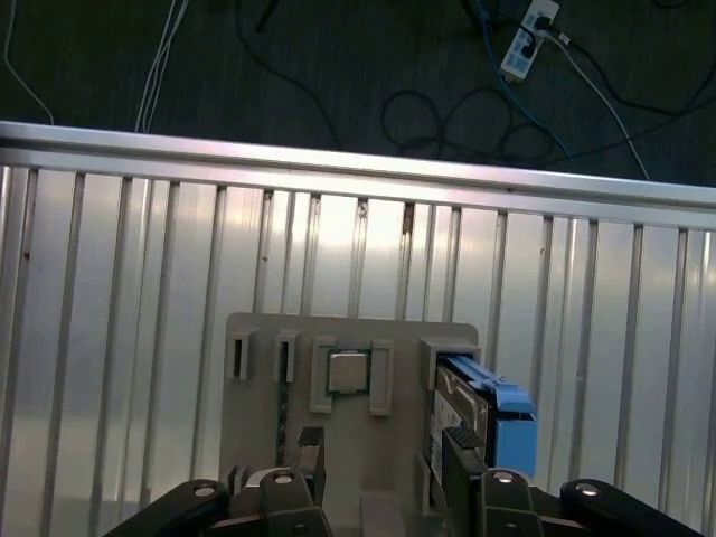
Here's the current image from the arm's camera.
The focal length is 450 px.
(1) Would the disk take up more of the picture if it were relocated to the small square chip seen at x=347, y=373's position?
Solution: No
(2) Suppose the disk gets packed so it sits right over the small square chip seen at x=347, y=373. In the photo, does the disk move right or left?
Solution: Left
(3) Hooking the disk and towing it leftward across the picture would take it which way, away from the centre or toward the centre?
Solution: Toward the centre
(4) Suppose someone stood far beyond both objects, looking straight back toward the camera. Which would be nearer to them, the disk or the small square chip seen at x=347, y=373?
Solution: The small square chip
